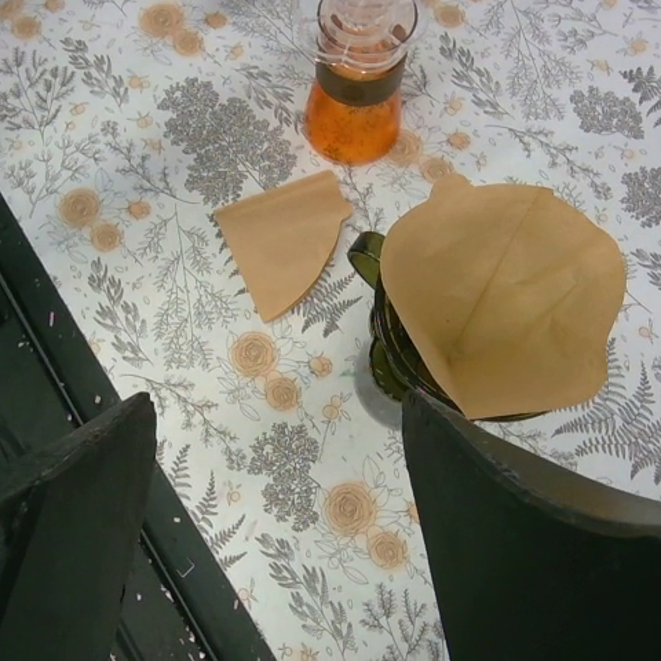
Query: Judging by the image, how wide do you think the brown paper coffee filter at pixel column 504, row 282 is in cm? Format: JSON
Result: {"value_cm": 9.8}
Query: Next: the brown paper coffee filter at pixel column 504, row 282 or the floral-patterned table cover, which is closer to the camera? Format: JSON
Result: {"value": "brown paper coffee filter"}
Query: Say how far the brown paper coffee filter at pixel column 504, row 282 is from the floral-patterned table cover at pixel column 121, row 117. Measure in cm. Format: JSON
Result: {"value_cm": 41.2}
